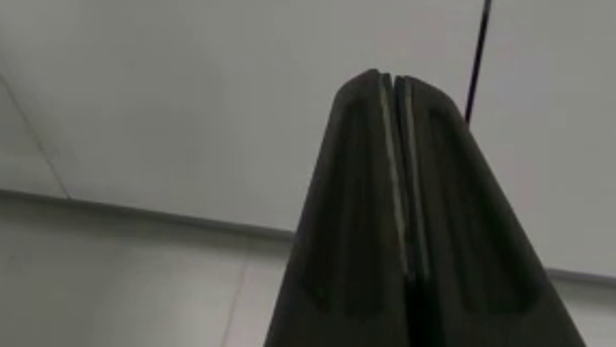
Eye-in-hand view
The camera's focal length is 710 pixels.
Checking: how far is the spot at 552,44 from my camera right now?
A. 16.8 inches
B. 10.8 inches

A

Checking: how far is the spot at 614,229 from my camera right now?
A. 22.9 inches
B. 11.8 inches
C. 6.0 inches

A

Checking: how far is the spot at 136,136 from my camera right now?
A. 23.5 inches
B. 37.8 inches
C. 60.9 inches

A

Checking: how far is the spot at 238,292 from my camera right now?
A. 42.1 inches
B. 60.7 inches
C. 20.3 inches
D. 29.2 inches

D

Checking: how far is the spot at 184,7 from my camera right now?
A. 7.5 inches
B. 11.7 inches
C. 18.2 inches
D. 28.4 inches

C

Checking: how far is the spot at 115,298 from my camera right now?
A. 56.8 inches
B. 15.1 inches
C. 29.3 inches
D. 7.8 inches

C

